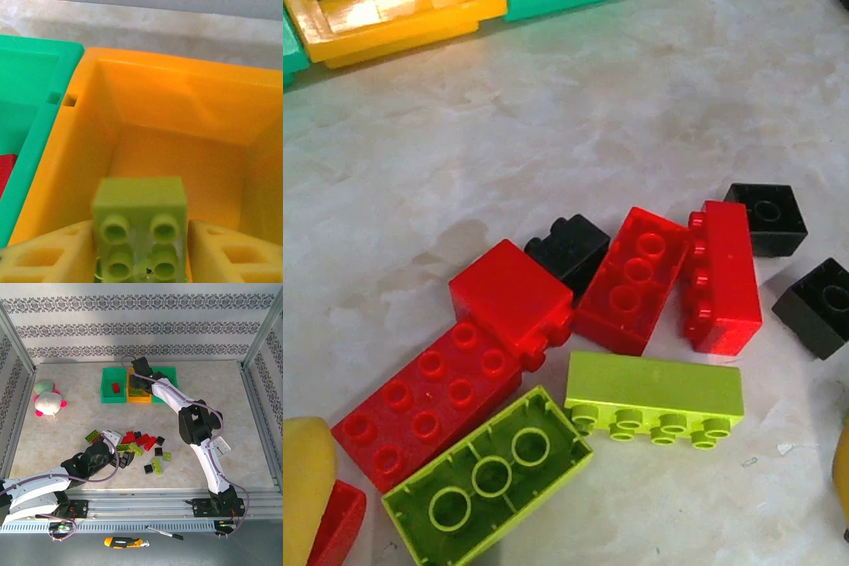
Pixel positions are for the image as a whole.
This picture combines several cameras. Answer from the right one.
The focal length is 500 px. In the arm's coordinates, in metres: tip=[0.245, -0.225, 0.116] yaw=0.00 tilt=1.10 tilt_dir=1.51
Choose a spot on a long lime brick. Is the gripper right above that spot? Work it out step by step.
Long lime brick: at (655, 395)
Where the gripper would land: (545, 534)
Offset right in the image ≈ 0.034 m
Offset up in the image ≈ 0.040 m
Image right, in the arm's axes = (cos(yaw), sin(yaw)) = (cos(0.00), sin(0.00)) = (1.000, 0.000)
Image up, in the arm's axes = (-sin(yaw), cos(yaw)) = (0.000, 1.000)
Move = offset right · image right + offset up · image up = 0.034 · (1.000, 0.000) + 0.040 · (0.000, 1.000) = (0.034, 0.040) m
Goal = tip + move = (0.245, -0.225) + (0.034, 0.040) = (0.279, -0.185) m
Distance to move = √(0.034² + 0.040²) = 0.052 m
Lined up (within 0.02 m)? 0.052 ≥ 0.02, so no
